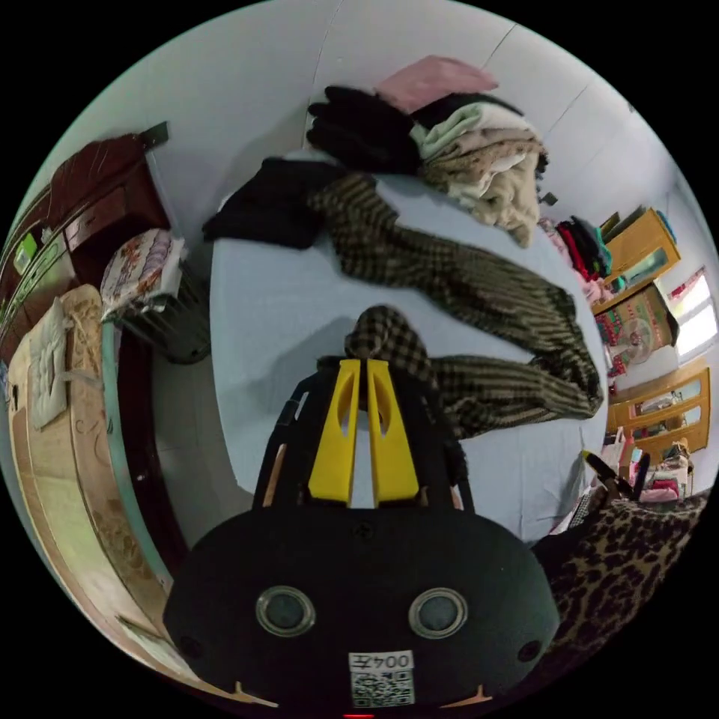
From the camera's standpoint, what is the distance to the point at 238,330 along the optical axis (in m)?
0.243

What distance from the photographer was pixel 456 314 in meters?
0.332

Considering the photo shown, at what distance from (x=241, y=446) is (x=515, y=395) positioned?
1.362 feet

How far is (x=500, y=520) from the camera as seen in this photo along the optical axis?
25.1cm

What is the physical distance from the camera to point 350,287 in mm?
297

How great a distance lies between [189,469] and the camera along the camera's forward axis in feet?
2.643

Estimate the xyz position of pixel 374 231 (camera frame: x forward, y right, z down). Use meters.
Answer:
(0.322, 0.024, -0.233)

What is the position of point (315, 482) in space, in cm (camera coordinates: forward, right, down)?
(6.3, -1.5, 3.9)

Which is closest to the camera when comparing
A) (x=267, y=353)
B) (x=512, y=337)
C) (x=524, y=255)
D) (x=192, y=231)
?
(x=267, y=353)

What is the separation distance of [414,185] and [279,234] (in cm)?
44.5

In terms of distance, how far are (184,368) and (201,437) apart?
0.398m

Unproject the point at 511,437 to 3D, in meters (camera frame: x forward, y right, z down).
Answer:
(0.299, 0.261, 0.124)

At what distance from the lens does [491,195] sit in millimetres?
390

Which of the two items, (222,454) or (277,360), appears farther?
(222,454)

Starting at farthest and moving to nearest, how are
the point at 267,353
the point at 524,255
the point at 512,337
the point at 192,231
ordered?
the point at 192,231
the point at 524,255
the point at 512,337
the point at 267,353

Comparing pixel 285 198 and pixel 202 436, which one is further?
pixel 202 436

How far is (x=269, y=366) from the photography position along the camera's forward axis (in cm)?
24.1

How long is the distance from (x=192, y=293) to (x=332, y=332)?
0.888 metres

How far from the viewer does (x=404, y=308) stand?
0.310 m

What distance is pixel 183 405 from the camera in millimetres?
889

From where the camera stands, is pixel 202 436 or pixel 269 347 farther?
pixel 202 436

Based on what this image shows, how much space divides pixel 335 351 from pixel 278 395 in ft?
0.292

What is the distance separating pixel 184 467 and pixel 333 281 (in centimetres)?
121.9
